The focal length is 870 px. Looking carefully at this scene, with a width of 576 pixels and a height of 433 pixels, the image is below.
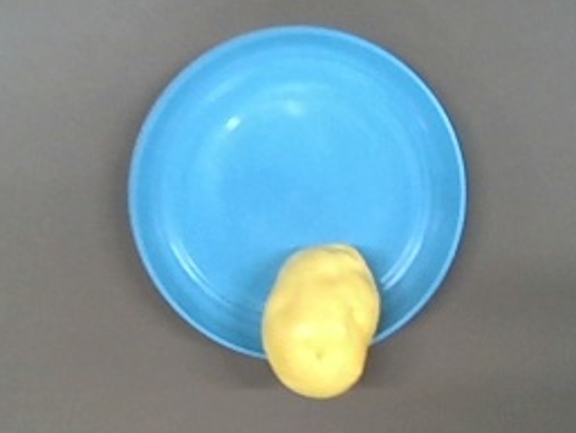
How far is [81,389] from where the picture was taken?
556 mm

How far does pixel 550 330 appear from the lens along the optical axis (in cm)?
55.5

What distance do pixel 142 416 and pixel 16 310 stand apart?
106 mm

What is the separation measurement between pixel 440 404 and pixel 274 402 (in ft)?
0.35

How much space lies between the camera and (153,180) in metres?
0.53

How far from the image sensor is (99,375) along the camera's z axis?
555 millimetres

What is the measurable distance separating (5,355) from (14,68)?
184mm

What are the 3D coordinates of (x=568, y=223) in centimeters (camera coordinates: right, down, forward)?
(17.3, 0.5, 54.8)

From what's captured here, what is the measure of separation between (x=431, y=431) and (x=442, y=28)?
25.4 cm

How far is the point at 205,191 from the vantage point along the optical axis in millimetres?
534

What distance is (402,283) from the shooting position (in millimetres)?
536

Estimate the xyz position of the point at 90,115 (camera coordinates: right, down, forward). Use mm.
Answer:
(-123, -63, 537)

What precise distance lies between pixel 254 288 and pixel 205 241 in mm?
43

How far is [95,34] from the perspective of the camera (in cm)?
53.2

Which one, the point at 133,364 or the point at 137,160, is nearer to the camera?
the point at 137,160

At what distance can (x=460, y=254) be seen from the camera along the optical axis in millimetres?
549

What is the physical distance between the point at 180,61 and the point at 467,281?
225 millimetres

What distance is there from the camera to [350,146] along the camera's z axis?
0.54m

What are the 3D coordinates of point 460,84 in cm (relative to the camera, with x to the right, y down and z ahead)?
(10.4, -8.0, 53.8)
